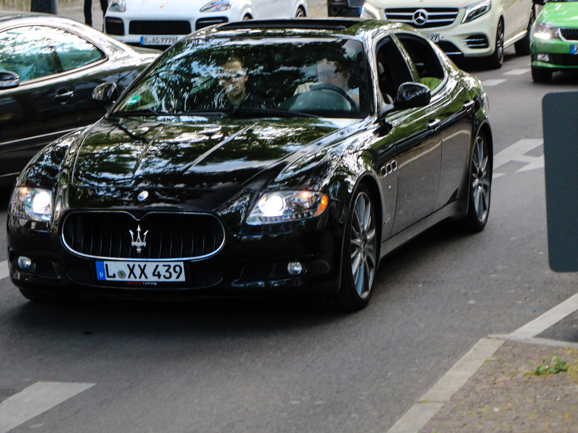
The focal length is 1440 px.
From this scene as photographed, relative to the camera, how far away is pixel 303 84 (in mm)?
8043

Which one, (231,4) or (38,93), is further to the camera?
(231,4)

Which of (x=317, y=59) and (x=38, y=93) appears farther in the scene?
(x=38, y=93)

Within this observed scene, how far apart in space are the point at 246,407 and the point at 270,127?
7.09 ft

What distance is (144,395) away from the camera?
235 inches

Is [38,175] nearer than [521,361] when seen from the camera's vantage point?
No

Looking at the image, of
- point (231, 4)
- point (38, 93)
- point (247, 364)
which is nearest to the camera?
point (247, 364)

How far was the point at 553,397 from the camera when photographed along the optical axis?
5449 millimetres

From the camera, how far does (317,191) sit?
22.8ft

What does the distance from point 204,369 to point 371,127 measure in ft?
6.54

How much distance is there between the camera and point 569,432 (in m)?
5.04

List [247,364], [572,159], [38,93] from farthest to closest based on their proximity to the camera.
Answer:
[38,93]
[247,364]
[572,159]

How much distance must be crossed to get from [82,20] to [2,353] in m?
22.3

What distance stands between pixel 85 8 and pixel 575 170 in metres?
21.8

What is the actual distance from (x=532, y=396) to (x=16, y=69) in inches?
251

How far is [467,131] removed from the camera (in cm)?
916

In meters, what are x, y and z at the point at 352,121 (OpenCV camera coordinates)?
(0.34, -0.51, 7.79)

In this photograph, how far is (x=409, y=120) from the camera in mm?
8241

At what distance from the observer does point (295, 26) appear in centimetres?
869

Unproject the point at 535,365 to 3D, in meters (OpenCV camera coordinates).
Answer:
(1.00, 0.61, 5.90)

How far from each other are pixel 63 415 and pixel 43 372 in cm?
66

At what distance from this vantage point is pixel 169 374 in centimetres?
628

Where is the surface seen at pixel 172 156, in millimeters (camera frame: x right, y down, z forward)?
(-582, -301, 7151)
